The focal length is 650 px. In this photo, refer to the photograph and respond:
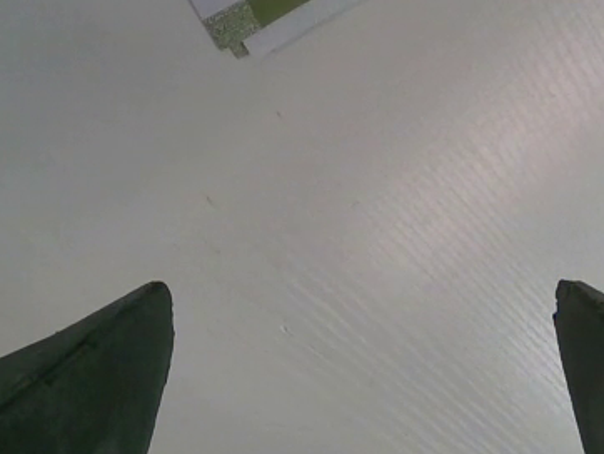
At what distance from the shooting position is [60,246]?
20.8cm

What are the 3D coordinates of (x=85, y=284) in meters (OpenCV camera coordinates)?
(-0.068, 0.018, 0.215)

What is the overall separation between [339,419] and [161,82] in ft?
0.471

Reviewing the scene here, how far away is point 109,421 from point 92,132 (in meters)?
0.104

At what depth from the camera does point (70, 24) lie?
185 millimetres

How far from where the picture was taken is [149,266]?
0.710 feet

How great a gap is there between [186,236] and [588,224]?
5.98 inches

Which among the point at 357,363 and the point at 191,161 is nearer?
the point at 191,161

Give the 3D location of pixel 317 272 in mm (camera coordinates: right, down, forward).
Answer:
(6, 16, 229)

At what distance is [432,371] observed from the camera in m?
0.256

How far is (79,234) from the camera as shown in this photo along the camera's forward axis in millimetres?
208

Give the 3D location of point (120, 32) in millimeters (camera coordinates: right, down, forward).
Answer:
(-51, -55, 188)

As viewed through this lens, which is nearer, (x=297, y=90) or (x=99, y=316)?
(x=99, y=316)

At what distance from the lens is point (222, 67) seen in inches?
7.75

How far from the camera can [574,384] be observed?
13.2cm

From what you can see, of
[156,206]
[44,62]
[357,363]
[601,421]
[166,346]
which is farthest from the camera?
[357,363]

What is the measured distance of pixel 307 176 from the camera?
0.215m

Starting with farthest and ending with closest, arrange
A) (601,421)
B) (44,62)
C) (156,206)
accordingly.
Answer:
(156,206)
(44,62)
(601,421)

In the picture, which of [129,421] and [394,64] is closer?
[129,421]

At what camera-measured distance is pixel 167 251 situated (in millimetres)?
215

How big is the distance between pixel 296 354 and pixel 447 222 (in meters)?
0.073

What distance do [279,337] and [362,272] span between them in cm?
3.8

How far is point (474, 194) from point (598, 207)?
55 mm
